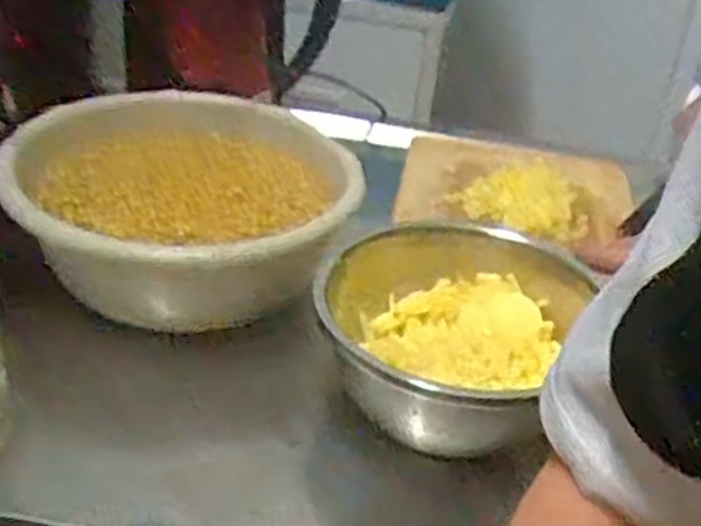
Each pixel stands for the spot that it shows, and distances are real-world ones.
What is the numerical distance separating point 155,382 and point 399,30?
633 mm

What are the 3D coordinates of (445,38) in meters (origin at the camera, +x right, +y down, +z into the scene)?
(0.128, -0.300, 1.182)

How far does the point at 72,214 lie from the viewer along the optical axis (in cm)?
68.7

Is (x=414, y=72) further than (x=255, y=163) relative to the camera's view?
Yes

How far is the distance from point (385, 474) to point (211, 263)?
18.5 centimetres

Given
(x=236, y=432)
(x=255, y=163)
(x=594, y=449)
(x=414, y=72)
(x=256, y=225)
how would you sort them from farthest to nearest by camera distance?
(x=414, y=72) → (x=255, y=163) → (x=256, y=225) → (x=236, y=432) → (x=594, y=449)

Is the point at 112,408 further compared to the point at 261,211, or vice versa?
the point at 261,211

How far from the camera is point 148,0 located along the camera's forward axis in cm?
91.7

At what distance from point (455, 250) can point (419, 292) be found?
0.144 feet

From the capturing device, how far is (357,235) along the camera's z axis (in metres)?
0.67

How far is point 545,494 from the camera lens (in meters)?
0.39

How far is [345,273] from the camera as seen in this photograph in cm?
66.4

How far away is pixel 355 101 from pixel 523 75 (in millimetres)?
576

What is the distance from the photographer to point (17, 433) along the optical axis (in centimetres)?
57.9

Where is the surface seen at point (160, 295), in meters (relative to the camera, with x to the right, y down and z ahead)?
(-0.134, 0.024, 0.641)

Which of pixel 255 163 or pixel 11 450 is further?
pixel 255 163

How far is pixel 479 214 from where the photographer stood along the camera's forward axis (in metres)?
0.87

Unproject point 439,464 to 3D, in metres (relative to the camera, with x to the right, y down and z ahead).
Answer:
(0.060, 0.137, 0.589)

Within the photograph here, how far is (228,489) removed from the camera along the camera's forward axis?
575 mm

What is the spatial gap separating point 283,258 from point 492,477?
0.690 ft

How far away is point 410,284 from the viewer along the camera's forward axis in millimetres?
694

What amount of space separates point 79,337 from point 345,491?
0.23 m

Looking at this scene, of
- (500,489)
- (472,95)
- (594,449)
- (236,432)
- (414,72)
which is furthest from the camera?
(472,95)
